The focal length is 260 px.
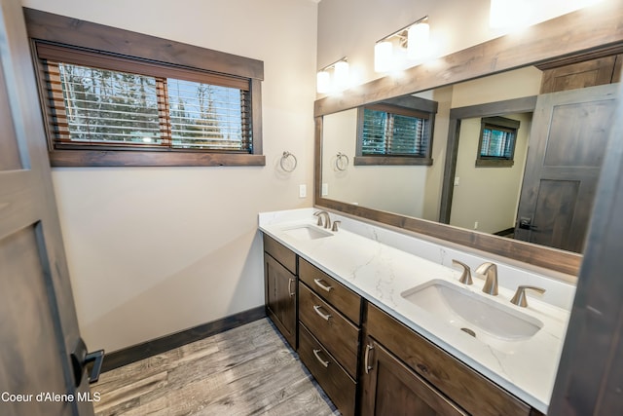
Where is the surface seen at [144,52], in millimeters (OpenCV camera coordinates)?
(-1034, -965, 1606)

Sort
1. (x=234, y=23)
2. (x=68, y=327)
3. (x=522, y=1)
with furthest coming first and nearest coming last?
(x=234, y=23) → (x=522, y=1) → (x=68, y=327)

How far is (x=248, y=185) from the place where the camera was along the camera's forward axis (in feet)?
6.93

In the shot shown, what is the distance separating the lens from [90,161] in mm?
1549

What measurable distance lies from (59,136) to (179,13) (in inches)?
41.7

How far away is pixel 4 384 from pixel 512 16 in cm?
177

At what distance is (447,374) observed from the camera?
86 centimetres

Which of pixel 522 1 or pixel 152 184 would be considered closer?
pixel 522 1

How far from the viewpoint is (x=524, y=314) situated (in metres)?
1.02

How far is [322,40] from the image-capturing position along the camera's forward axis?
218 centimetres

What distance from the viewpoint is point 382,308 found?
1089 millimetres

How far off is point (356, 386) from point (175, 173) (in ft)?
5.60

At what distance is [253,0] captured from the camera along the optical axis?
191 centimetres

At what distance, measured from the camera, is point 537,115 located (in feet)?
3.52

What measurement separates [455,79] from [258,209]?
1.61m

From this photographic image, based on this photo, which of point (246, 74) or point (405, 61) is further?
point (246, 74)

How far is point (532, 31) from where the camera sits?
102cm

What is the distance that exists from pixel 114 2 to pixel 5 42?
1475 mm

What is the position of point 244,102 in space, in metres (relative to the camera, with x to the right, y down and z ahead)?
(-0.52, -0.82, 2.03)

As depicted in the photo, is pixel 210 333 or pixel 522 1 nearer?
pixel 522 1

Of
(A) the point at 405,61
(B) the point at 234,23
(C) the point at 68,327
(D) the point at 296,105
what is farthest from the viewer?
(D) the point at 296,105

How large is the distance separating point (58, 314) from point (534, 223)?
64.4 inches

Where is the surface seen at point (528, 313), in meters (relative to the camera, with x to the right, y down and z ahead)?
(0.85, 0.41, 1.02)
